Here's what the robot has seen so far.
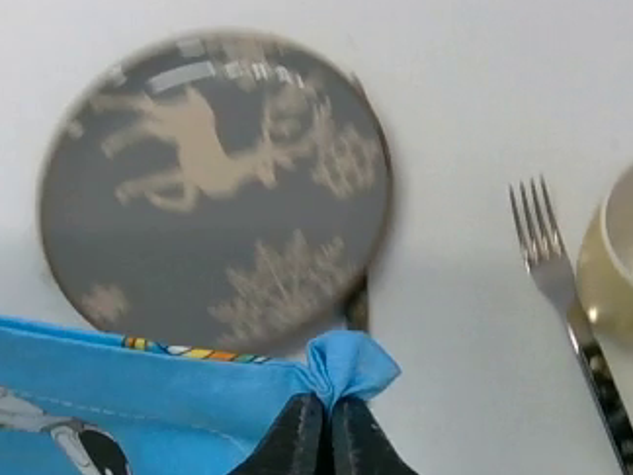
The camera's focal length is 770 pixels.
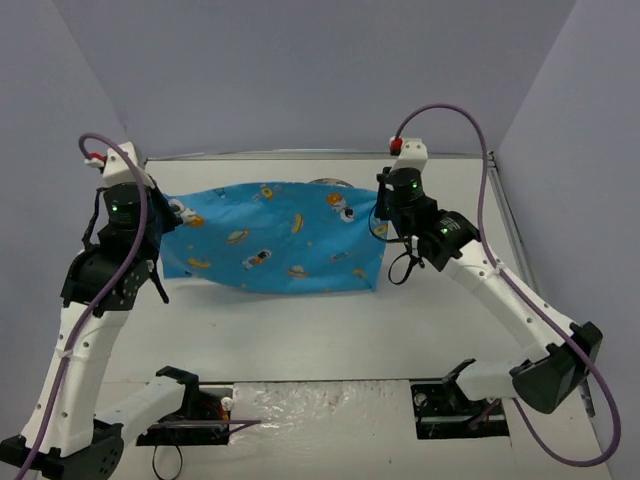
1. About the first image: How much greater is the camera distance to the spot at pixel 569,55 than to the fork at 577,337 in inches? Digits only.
3.0
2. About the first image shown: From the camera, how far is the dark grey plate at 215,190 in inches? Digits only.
18.8
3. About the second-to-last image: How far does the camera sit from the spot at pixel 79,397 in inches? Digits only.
7.3
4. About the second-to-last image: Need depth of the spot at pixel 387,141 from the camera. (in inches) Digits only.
19.1
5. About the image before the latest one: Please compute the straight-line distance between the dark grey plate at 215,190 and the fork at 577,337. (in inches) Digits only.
9.0
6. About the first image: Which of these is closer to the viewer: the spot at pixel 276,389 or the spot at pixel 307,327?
spot at pixel 276,389
